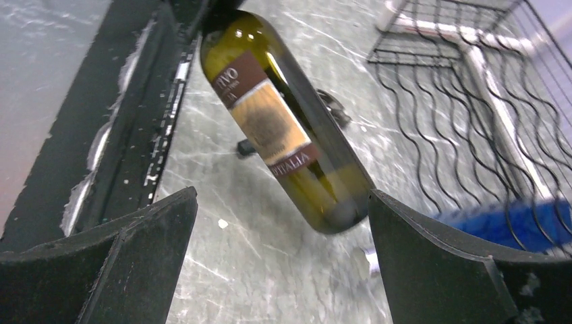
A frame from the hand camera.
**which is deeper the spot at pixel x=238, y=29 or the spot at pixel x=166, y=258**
The spot at pixel x=238, y=29, it's more distant.

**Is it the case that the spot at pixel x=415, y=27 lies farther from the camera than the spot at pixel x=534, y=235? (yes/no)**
yes

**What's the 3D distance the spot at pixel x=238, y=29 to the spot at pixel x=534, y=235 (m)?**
~0.418 metres

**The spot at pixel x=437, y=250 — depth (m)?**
I'd estimate 0.077 metres.

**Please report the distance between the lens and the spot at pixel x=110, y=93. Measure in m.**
Close to 0.343 metres.

